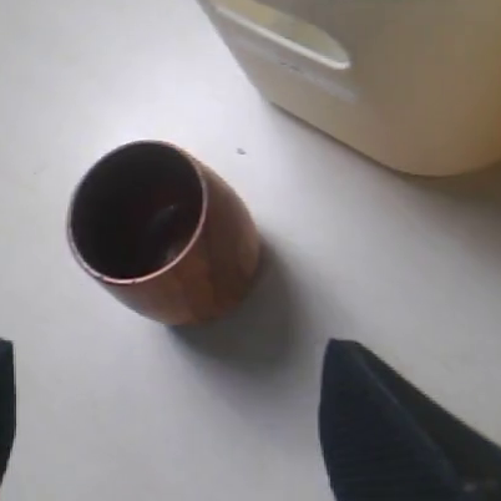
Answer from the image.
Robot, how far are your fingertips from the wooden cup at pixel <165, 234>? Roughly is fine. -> Distance is 20 centimetres.
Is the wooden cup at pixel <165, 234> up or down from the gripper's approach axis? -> Go down.
